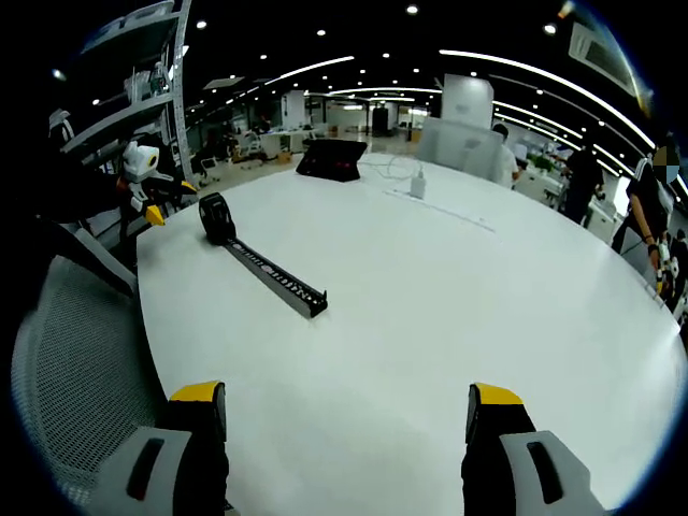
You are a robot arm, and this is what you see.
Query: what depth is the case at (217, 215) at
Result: about 34.6cm
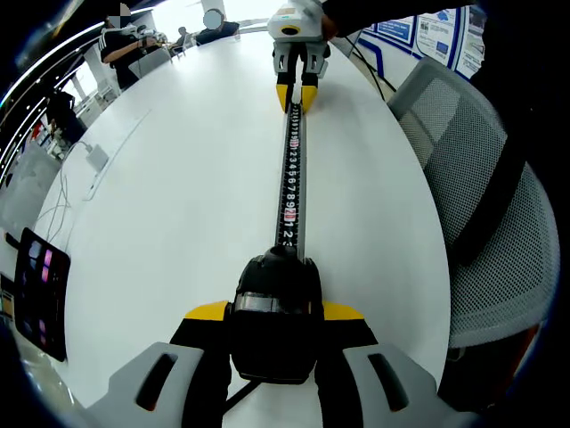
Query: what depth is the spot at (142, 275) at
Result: about 16.9cm
